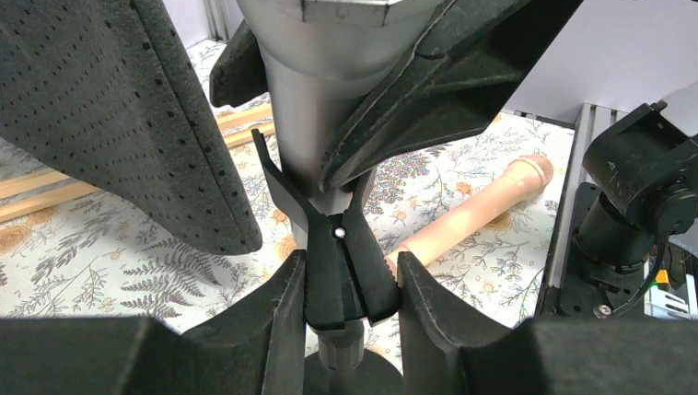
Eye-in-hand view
**Farther one, the spot at (496,312) or the spot at (3,359)? Format: JSON**
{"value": "spot at (496,312)"}

**Farther one, the spot at (277,110) or the spot at (303,173)? Format: JSON**
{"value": "spot at (303,173)"}

**Farther one, the spot at (247,33) or the spot at (158,196)? Format: JSON**
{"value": "spot at (158,196)"}

**Estimate how far from the lens the spot at (419,115) is. In m, please. Format: JSON**
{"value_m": 0.124}

**What's the length of the vector from the spot at (303,173) to the spot at (247,33), in m? Format: JSON**
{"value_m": 0.045}

**What's the spatial distance between the spot at (419,115) and the spot at (3,359), in m? Format: JSON**
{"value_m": 0.111}

